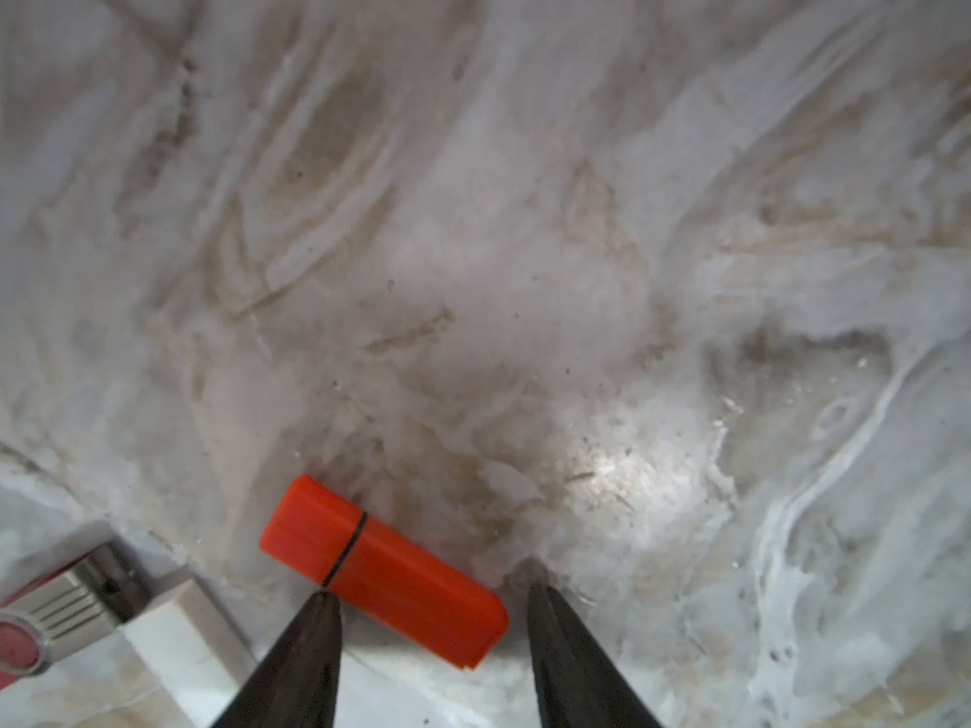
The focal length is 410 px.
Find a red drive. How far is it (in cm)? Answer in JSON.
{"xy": [73, 605], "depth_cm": 9.1}
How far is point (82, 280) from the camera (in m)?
0.08
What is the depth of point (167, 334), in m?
0.08
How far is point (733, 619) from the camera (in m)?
0.09
